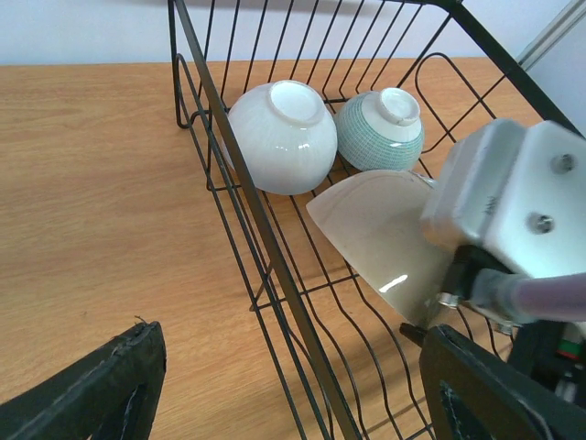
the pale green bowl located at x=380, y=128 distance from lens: 37 cm
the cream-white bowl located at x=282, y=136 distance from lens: 31 cm
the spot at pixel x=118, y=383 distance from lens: 7 cm
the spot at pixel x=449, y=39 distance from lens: 60 cm
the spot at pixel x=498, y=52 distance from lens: 36 cm
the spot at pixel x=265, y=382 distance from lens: 28 cm
